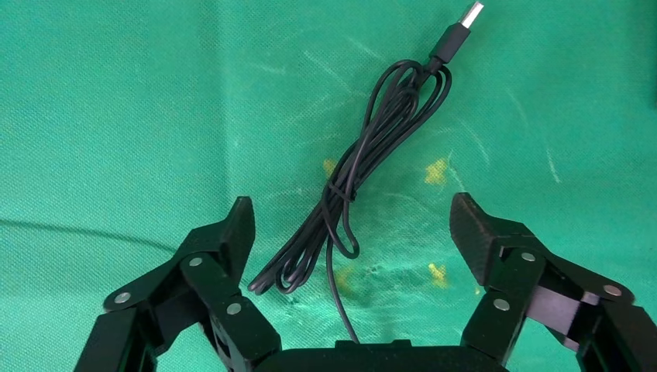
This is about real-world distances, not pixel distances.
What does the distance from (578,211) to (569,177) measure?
0.021m

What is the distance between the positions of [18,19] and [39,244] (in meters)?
0.102

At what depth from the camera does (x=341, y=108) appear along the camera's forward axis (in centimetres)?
17.1

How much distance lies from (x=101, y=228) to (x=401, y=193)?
0.494 ft

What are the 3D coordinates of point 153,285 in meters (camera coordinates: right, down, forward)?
(-0.050, 0.027, 0.095)

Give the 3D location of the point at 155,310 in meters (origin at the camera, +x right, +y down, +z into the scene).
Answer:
(-0.048, 0.033, 0.093)

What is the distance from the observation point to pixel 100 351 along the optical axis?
7.3cm

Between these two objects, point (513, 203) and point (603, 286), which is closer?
point (603, 286)

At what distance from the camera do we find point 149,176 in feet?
0.534

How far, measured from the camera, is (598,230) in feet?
0.647

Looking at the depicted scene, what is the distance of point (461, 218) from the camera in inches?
5.55

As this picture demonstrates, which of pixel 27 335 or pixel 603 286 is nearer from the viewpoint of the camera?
pixel 603 286

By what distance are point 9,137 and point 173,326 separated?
131 mm

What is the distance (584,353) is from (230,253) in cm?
11.0

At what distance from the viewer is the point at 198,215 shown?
6.60 inches

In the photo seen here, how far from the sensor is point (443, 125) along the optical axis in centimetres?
17.9

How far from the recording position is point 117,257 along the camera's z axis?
16.5 cm

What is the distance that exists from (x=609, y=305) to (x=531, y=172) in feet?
0.383

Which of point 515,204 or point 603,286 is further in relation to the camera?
point 515,204

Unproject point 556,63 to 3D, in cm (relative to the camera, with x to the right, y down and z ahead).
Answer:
(12.4, -6.9, 18.4)

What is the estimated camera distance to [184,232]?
0.550ft
